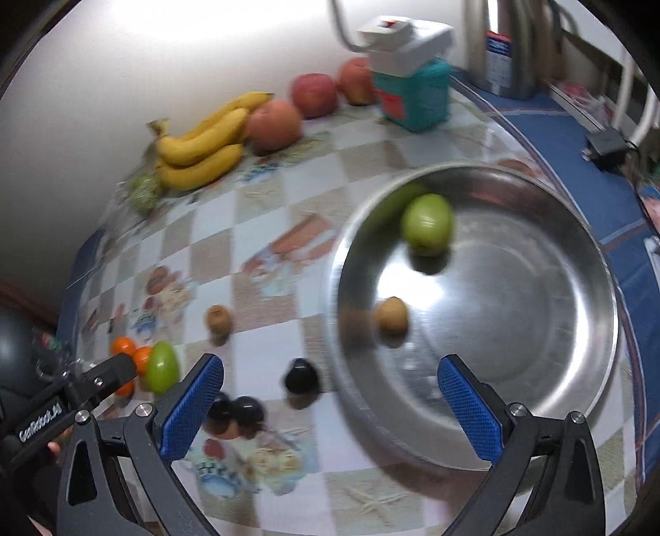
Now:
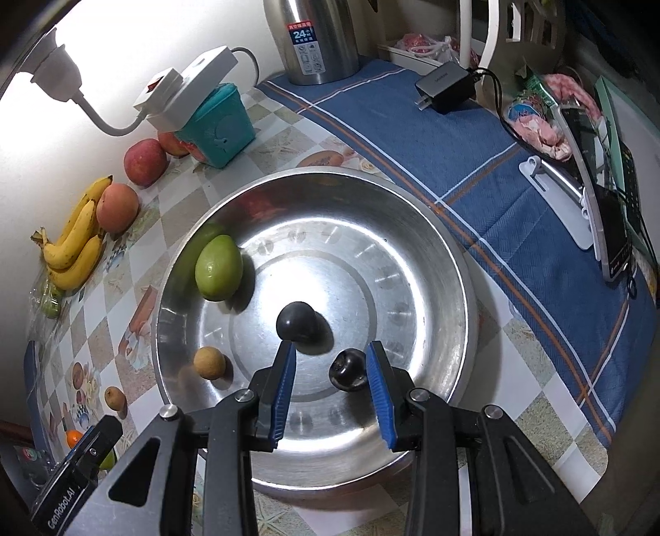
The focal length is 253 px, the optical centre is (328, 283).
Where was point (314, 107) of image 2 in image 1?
[501, 116]
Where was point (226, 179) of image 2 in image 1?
[420, 145]
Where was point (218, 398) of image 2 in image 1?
[387, 355]
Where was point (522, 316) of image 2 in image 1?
[629, 359]
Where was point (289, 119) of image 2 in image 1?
[479, 117]
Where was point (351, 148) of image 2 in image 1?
[540, 169]
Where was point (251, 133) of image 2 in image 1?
[444, 113]
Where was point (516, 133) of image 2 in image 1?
[646, 211]
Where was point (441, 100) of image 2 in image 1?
[603, 159]
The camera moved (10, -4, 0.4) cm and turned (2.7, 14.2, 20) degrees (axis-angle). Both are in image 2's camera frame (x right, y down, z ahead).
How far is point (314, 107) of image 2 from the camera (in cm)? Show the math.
Same point in image 1: (501, 116)
Lens distortion: too large to triangulate
Depth by eye ~ 27.3 cm
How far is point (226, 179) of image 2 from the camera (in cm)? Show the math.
Same point in image 1: (420, 145)
Lens distortion: too large to triangulate
Depth by eye ~ 25.1 cm
